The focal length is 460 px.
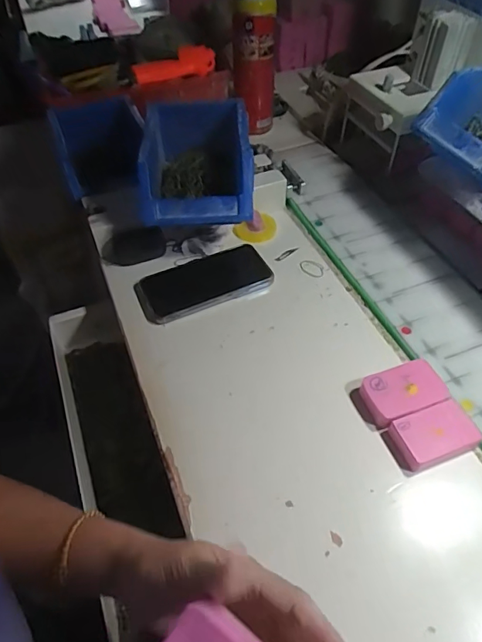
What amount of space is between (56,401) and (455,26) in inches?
41.01

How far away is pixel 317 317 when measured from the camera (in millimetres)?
505

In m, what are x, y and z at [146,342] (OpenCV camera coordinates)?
(-0.100, 0.023, 0.488)

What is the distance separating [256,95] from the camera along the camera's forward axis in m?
0.760

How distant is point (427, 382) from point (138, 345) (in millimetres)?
287

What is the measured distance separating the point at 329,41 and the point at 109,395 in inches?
31.26

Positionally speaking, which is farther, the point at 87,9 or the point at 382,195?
the point at 87,9

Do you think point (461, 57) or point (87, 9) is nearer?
point (461, 57)

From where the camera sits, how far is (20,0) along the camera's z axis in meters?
1.371

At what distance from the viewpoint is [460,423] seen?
1.324ft

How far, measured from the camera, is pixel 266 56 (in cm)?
71.2

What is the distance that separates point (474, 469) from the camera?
2.136ft

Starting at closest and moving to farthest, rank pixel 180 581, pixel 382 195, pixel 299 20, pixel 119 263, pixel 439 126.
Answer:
pixel 180 581 → pixel 439 126 → pixel 119 263 → pixel 382 195 → pixel 299 20

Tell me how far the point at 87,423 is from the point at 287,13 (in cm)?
84.1

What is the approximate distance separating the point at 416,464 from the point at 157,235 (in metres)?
0.390

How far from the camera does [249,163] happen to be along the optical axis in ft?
1.633

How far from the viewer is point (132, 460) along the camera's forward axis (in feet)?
1.719

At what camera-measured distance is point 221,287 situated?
519 mm

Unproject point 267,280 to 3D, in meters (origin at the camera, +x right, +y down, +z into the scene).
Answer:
(0.030, -0.046, 0.531)

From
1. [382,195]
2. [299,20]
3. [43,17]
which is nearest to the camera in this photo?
[382,195]

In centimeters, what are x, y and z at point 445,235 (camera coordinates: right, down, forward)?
(26.1, -10.9, 58.8)

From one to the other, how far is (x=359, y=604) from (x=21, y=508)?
0.530 m

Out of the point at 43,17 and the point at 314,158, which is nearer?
the point at 314,158
